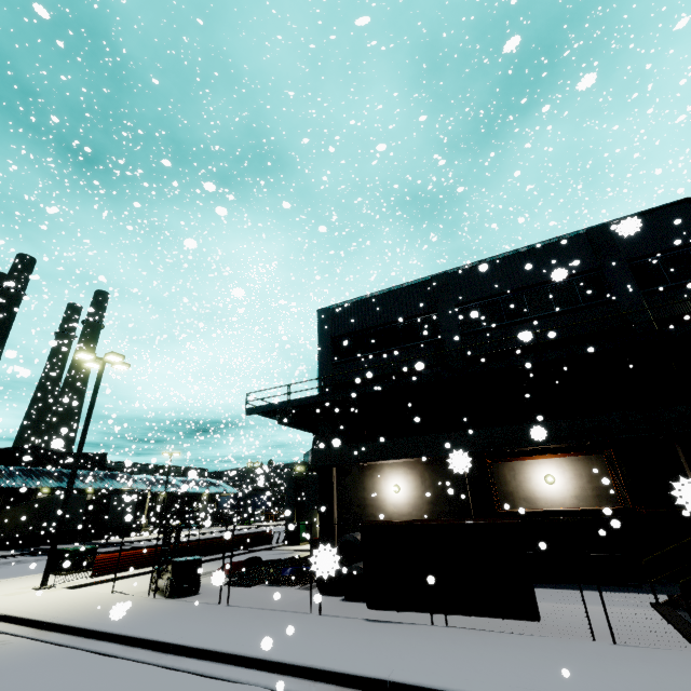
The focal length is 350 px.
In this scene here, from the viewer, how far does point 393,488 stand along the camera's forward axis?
679 inches

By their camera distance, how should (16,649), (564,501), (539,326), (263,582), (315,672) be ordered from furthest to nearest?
(539,326), (564,501), (263,582), (16,649), (315,672)

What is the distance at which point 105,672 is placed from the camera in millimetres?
6906

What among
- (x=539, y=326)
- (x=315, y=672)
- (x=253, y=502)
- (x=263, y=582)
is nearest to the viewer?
(x=315, y=672)

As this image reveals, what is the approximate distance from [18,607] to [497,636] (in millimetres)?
14436

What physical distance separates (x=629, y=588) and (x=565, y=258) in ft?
46.7

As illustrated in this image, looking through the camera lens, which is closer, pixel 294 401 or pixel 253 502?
pixel 294 401

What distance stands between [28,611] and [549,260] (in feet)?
82.3

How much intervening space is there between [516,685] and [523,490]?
11.3 meters

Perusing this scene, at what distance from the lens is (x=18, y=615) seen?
10.1 metres

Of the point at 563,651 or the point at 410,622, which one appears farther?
the point at 410,622

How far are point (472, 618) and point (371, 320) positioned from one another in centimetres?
1579

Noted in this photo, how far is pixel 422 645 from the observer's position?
681cm

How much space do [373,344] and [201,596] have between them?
47.6 ft

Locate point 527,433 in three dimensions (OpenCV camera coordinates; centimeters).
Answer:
(773, 374, 1468)

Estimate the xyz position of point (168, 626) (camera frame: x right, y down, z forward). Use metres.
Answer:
(-4.40, 7.01, 8.61)

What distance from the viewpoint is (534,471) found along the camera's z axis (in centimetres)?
1521

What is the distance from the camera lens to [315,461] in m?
18.7

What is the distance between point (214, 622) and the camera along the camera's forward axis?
876 centimetres

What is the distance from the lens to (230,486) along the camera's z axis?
234ft

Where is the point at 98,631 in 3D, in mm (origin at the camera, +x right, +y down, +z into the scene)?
(-6097, 7058, 8539)

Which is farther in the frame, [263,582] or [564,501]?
[564,501]

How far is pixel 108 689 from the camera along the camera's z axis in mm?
6223
